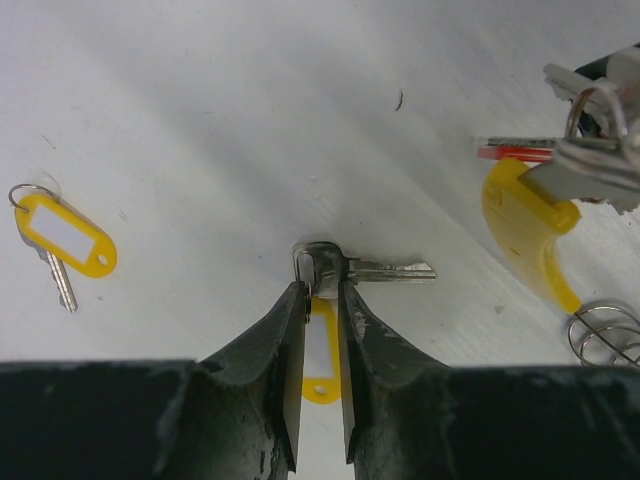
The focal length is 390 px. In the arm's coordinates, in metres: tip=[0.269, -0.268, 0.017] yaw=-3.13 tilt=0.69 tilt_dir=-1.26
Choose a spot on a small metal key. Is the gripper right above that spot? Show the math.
Small metal key: pixel (332, 267)
Spot straight below the gripper: (319, 289)
Error right in the image ≈ 0.005 m
Error up in the image ≈ 0.010 m
Image right, in the arm's axes = (cos(yaw), sin(yaw)) = (cos(-3.13), sin(-3.13)) = (-1.000, -0.012)
Image up, in the arm's axes = (-sin(yaw), cos(yaw)) = (0.012, -1.000)
Move = error right · image right + error up · image up = 0.005 · (-1.000, -0.012) + 0.010 · (0.012, -1.000) = (-0.005, -0.010) m
Goal = tip + move = (0.269, -0.268) + (-0.005, -0.010) = (0.264, -0.278) m
Length of the move = √((-0.005)² + (-0.010)²) = 0.011 m
Lined up (within 0.02 m)? 0.011 < 0.02, so yes
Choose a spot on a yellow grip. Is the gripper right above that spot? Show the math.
Yellow grip: pixel (525, 224)
Spot straight below the gripper: (319, 289)
Error right in the image ≈ 0.054 m
Error up in the image ≈ 0.038 m
Image right, in the arm's axes = (cos(yaw), sin(yaw)) = (cos(-3.13), sin(-3.13)) = (-1.000, -0.012)
Image up, in the arm's axes = (-sin(yaw), cos(yaw)) = (0.012, -1.000)
Move = error right · image right + error up · image up = 0.054 · (-1.000, -0.012) + 0.038 · (0.012, -1.000) = (-0.054, -0.039) m
Goal = tip + move = (0.269, -0.268) + (-0.054, -0.039) = (0.215, -0.307) m
Length of the move = √((-0.054)² + (-0.039)²) = 0.067 m
Lined up (within 0.02 m)? 0.067 ≥ 0.02, so no
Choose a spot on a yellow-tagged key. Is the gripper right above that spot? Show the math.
Yellow-tagged key: pixel (45, 220)
Spot straight below the gripper: (319, 289)
Error right in the image ≈ -0.123 m
Error up in the image ≈ 0.022 m
Image right, in the arm's axes = (cos(yaw), sin(yaw)) = (cos(-3.13), sin(-3.13)) = (-1.000, -0.012)
Image up, in the arm's axes = (-sin(yaw), cos(yaw)) = (0.012, -1.000)
Move = error right · image right + error up · image up = -0.123 · (-1.000, -0.012) + 0.022 · (0.012, -1.000) = (0.123, -0.021) m
Goal = tip + move = (0.269, -0.268) + (0.123, -0.021) = (0.392, -0.289) m
Length of the move = √(0.123² + (-0.021)²) = 0.125 m
Lined up (within 0.02 m)? 0.125 ≥ 0.02, so no
